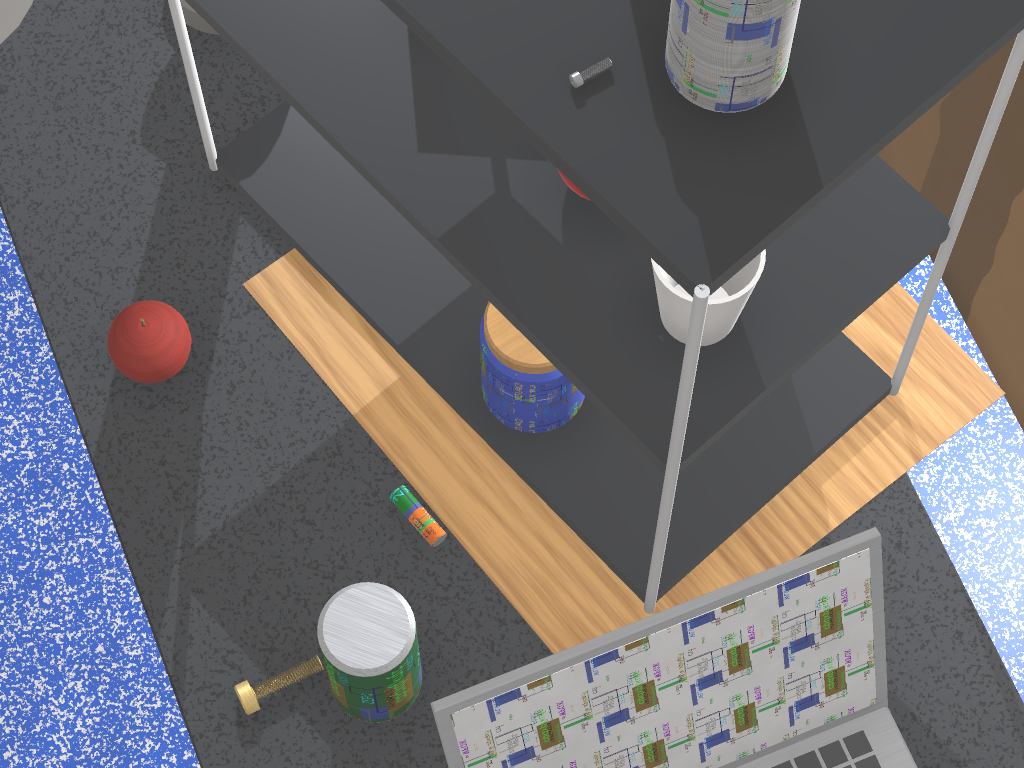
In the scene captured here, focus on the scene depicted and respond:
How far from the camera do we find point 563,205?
1.51 m

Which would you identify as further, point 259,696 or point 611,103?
point 259,696

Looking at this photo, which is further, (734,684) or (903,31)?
(734,684)

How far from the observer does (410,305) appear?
1.76 m

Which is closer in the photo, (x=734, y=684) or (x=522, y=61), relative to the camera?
(x=522, y=61)

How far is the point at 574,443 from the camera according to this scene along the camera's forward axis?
5.632 ft

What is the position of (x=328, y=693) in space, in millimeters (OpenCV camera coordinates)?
(-131, 221, 1658)

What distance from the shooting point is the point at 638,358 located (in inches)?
57.69

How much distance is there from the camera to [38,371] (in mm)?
2427

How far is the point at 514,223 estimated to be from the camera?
150.4 cm

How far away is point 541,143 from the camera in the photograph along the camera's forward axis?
1243mm

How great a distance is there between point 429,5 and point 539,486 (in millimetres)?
519

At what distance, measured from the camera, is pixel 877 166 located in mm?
1521

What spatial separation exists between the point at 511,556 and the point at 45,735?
76.4 cm

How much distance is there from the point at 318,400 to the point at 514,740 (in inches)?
14.11

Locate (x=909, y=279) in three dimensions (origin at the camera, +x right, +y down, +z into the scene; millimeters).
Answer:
(423, -111, 2469)

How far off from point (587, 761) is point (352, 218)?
0.48 meters
